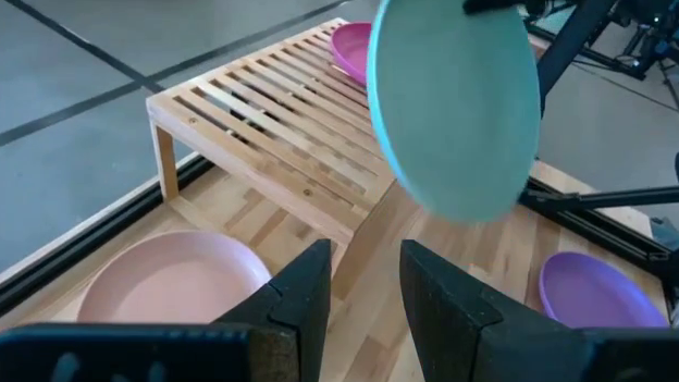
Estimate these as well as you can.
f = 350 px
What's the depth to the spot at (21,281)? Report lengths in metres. approx. 0.357 metres
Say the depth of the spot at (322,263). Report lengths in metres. approx. 0.085 metres
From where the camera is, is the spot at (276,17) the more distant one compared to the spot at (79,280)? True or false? true
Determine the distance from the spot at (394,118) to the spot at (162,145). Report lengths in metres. approx. 0.281 metres
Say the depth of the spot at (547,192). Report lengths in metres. approx. 0.683 metres
